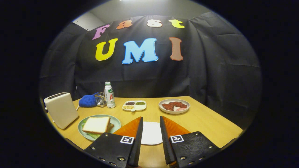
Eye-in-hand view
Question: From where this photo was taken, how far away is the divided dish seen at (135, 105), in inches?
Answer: 19.1 inches

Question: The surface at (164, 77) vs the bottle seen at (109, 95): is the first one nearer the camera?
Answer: no

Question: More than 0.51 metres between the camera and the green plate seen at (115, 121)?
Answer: no

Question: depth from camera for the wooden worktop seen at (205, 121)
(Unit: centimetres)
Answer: 24.2 centimetres

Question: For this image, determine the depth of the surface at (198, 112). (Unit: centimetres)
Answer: 35.0 centimetres

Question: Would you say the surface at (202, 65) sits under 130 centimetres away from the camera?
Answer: yes

